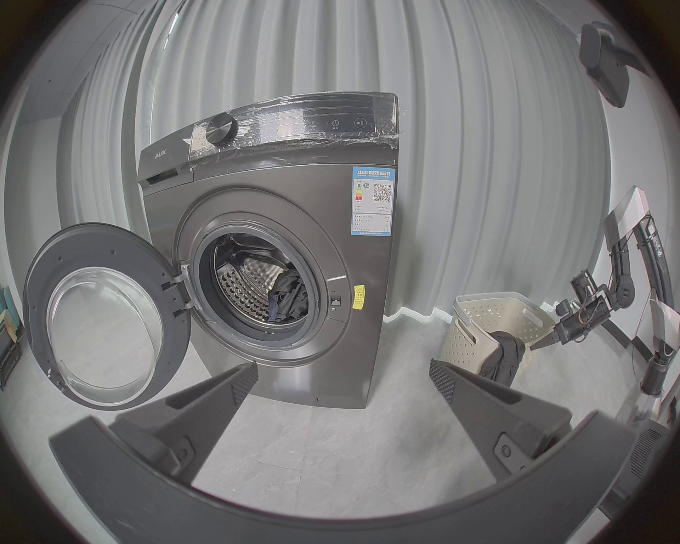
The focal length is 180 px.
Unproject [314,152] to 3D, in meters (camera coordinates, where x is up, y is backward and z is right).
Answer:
(0.183, -0.253, -0.038)

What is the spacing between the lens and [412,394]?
60.1cm

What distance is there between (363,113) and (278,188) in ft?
0.592

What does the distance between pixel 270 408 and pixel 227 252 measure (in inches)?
23.57

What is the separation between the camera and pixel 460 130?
0.600m

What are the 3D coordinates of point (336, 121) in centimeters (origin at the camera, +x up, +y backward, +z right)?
(22.3, -22.8, -0.4)

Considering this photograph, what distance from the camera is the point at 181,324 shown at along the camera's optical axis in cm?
37.5

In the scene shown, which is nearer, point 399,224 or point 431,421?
point 431,421

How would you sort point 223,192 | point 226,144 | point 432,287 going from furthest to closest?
point 432,287, point 223,192, point 226,144

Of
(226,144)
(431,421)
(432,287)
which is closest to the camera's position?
(226,144)

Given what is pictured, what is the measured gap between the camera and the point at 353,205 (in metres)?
0.285

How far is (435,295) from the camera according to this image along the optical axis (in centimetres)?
98.7

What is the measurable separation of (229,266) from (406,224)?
783 mm

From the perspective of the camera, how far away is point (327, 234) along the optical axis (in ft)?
1.021

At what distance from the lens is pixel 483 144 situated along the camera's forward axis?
62.5 centimetres

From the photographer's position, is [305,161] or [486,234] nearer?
[305,161]

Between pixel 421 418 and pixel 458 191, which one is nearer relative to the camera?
pixel 421 418

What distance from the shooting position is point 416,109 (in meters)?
0.603

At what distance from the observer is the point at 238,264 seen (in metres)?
0.693

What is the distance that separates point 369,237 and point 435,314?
3.185 ft

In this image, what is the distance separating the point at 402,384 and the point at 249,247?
813 mm

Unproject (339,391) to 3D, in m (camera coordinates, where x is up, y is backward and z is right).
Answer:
(-0.366, -0.497, 0.002)

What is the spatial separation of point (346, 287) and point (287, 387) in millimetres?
417
